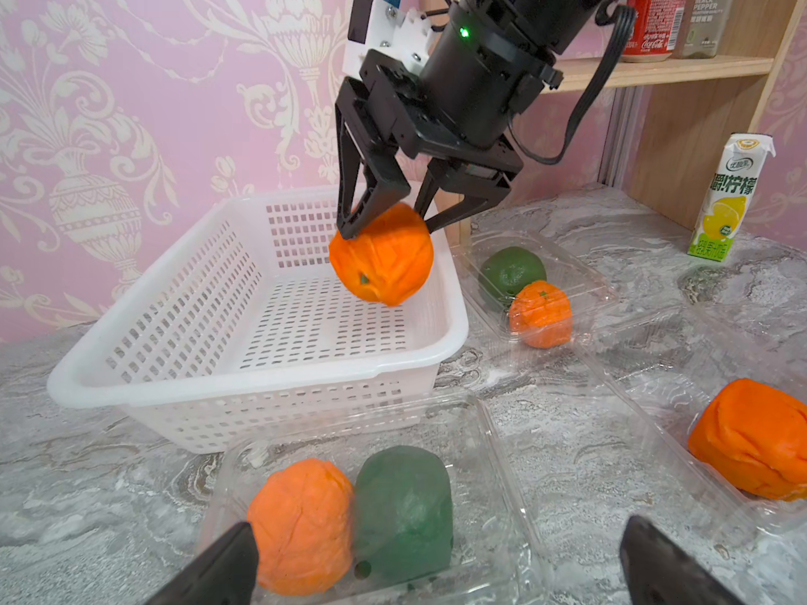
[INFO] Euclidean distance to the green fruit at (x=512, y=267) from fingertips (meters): 0.337
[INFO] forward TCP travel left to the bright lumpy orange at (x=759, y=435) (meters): 0.115
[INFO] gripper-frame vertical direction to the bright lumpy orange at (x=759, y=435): down
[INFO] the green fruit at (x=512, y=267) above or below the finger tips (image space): above
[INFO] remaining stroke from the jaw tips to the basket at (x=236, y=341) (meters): 0.294
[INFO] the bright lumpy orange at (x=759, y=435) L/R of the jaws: right
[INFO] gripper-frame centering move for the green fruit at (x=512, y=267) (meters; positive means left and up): [-0.078, -0.043]
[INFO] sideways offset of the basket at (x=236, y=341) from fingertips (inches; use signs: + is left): +8.8
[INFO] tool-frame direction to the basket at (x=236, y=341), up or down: down
